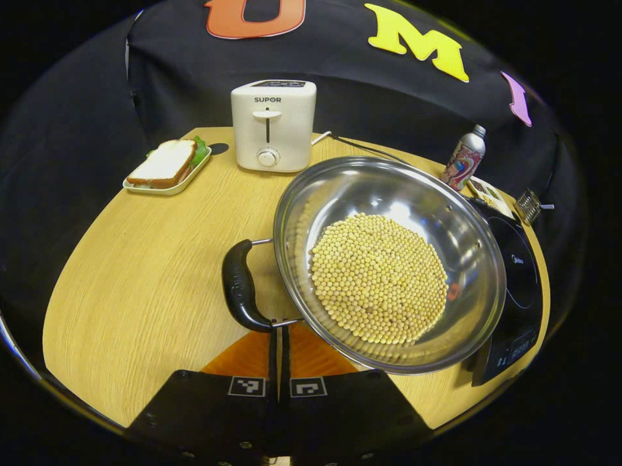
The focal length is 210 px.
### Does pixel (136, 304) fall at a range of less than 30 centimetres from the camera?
Yes.

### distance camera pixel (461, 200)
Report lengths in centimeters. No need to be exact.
22

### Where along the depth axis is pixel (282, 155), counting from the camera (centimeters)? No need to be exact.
27

